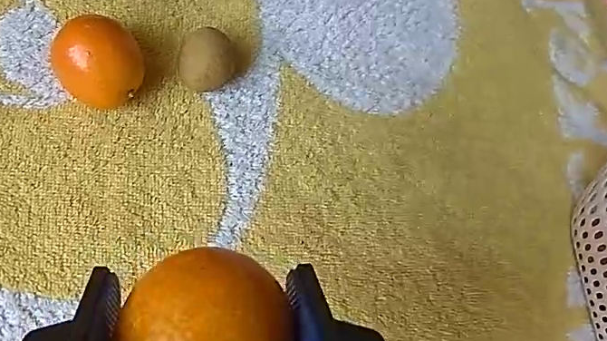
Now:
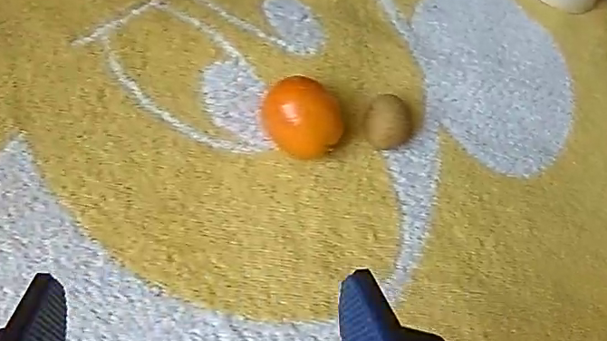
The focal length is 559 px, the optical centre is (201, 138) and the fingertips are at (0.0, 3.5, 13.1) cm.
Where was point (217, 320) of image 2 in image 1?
[4, 299]
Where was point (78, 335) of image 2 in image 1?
out of view
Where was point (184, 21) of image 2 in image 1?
out of view
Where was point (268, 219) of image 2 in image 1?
[62, 181]
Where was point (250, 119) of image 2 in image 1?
[45, 69]
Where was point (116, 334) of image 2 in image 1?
out of view
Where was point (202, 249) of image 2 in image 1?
out of view
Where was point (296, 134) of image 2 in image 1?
[85, 79]
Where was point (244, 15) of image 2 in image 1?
out of view
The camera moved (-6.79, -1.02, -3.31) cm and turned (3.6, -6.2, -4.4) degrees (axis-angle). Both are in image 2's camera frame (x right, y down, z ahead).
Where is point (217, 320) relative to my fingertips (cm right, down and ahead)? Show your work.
Same point in image 1: (4, 299)
Lens distortion: too large to triangulate
Depth ≈ 24.1 cm
Right of the camera ≈ 0.7 cm
Down from the camera ≈ 8.1 cm
Offset = (right, down, depth) − fingertips = (0.7, 8.1, 24.1) − (0.0, 3.5, 13.1) = (0.7, 4.6, 11.0) cm
Is that point where the fingertips would close? no
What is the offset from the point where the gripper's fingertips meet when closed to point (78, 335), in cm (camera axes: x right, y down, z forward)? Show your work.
Same point in image 1: out of view, so can't triangulate
Depth ≈ 23.0 cm
Right of the camera ≈ -5.4 cm
Down from the camera ≈ 8.6 cm
Offset = (right, down, depth) − fingertips = (-5.4, 8.6, 23.0) − (0.0, 3.5, 13.1) = (-5.4, 5.1, 9.9) cm
Is that point where the fingertips would close? no
